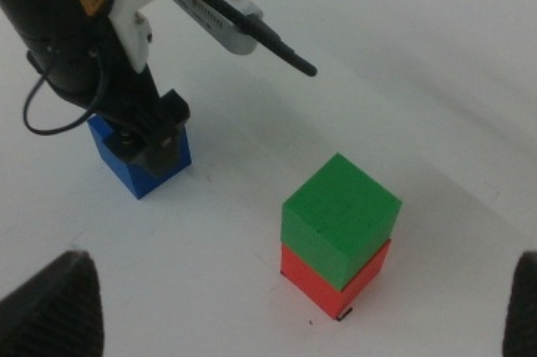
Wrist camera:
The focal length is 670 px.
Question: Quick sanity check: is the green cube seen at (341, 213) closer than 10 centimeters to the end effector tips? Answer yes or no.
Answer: no

